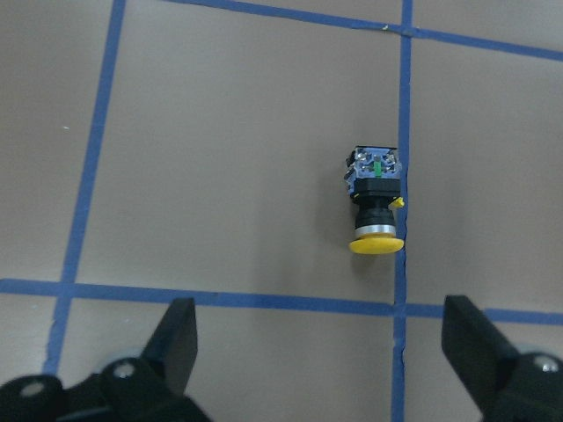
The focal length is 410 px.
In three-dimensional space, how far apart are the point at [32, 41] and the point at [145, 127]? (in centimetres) 10.9 cm
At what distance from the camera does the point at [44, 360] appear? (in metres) 0.268 m
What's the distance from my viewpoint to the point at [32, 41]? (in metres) 0.312 m
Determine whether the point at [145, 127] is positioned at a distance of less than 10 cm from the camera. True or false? false
